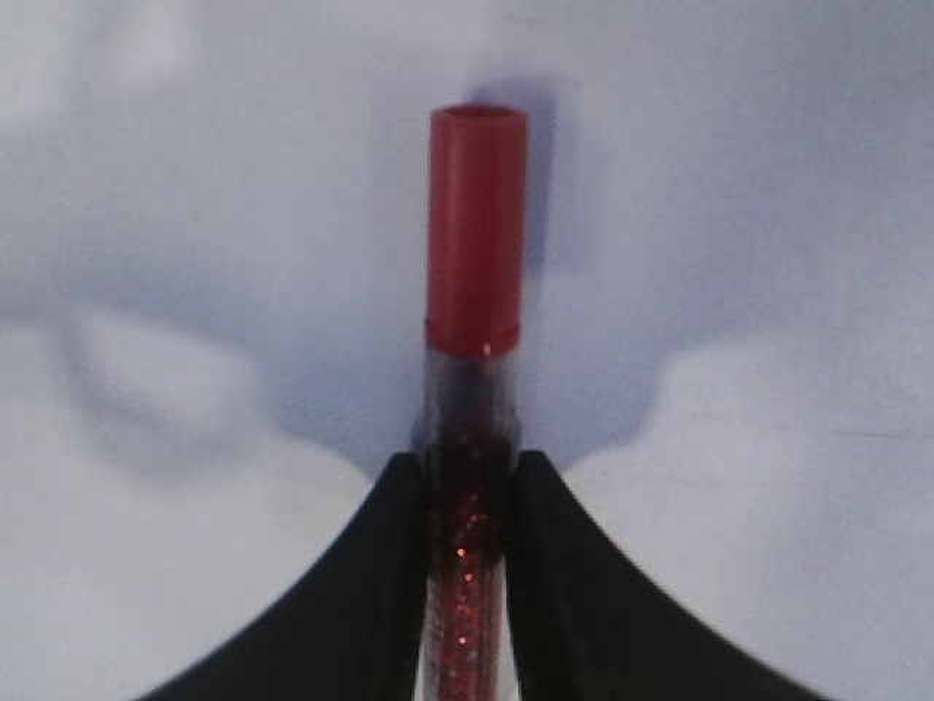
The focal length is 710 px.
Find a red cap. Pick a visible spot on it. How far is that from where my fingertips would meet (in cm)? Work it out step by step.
Where the fingertips would meet: at (463, 473), depth ≈ 12.1 cm
Red cap: at (476, 227), depth ≈ 9.3 cm
Ahead = object depth − fingertip depth = 9.3 − 12.1 = -2.8 cm
Right of the fingertips ≈ 0.2 cm
Down from the fingertips ≈ -3.8 cm
Straight-line distance = √(ahead² + right² + down²) = √((-2.8)² + 0.2² + (-3.8)²) = 4.7 cm
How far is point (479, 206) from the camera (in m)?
0.09
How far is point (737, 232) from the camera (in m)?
0.10
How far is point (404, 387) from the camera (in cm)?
11.7
